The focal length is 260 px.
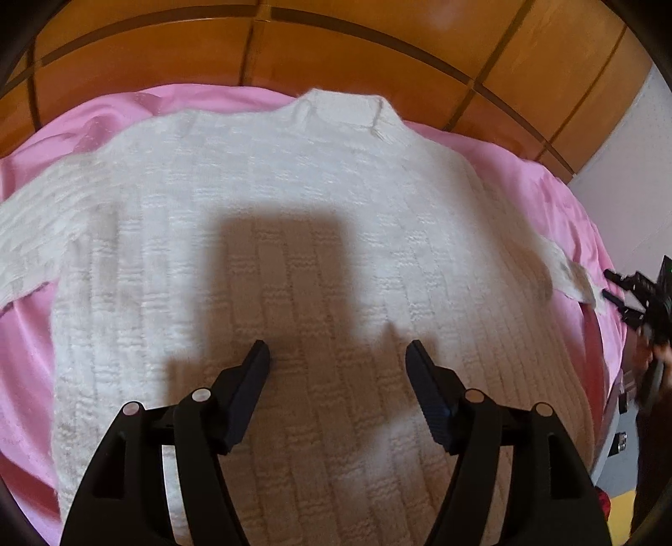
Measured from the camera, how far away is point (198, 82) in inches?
9.00

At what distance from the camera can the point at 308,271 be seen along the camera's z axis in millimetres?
153

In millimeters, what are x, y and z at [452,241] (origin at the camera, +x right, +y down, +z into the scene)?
(104, -36, 214)

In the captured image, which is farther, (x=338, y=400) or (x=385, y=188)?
(x=385, y=188)

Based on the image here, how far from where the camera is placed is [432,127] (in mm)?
412

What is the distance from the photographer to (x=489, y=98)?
13.83 inches

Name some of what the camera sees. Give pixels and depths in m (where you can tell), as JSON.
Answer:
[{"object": "pink sheet", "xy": [558, 197]}, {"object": "white wall", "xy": [630, 177]}, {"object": "white knitted sweater", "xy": [293, 201], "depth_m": 0.175}, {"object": "orange wooden headboard", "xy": [336, 45]}]

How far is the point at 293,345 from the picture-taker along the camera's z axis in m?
0.129

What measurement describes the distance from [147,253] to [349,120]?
0.853 feet

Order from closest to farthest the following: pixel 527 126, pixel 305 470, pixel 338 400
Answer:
pixel 305 470, pixel 338 400, pixel 527 126

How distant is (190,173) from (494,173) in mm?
509

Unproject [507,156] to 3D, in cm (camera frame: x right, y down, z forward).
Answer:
(39.7, -28.7, 44.9)

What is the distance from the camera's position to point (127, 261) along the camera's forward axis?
116 mm

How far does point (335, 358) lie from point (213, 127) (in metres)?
0.216

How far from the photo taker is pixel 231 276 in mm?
136

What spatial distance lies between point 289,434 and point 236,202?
0.471 feet

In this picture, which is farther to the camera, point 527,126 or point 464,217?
point 527,126

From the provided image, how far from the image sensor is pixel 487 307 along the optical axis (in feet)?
0.623
